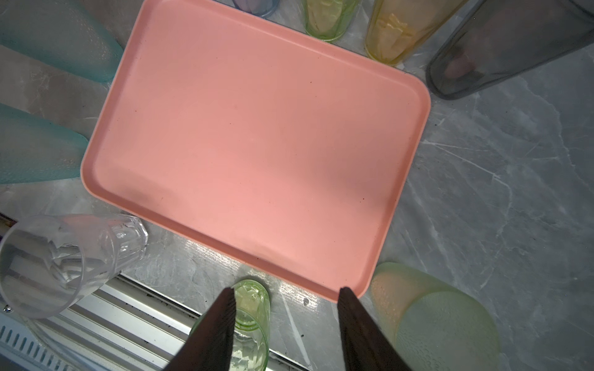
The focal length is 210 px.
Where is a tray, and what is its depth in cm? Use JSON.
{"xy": [256, 135], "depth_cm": 26.6}
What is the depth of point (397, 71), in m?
0.252
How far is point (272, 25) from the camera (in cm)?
26.3
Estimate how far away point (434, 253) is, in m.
0.255
